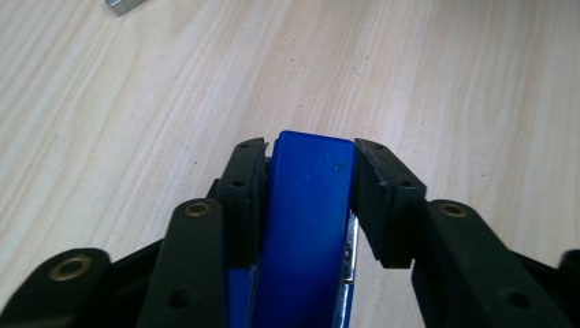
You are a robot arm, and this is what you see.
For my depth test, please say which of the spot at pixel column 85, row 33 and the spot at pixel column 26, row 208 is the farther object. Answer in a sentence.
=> The spot at pixel column 85, row 33 lies farther out.
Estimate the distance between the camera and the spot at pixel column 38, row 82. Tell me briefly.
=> About 15.2 cm.
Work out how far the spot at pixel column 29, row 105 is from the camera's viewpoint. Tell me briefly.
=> Maybe 14.8 cm.
